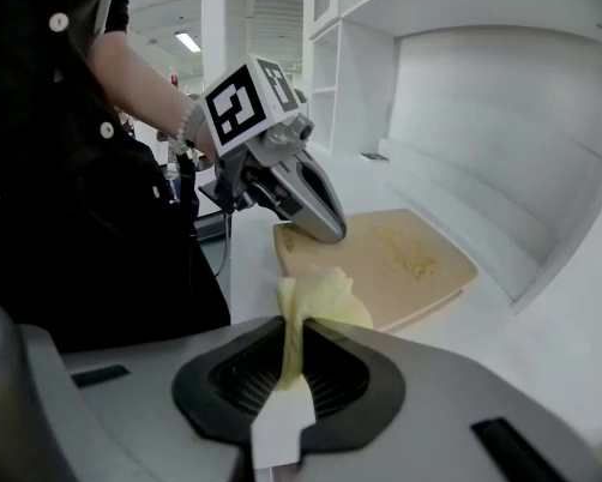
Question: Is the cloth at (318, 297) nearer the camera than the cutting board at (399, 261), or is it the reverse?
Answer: The cloth

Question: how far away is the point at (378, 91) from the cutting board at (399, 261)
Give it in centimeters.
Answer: Approximately 72.2 cm

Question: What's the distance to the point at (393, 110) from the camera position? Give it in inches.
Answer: Approximately 23.3 in

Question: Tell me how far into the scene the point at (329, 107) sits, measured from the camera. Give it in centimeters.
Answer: Approximately 70.7 cm

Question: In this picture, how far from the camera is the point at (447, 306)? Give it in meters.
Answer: Approximately 0.180 m

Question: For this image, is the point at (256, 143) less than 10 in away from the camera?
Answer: Yes

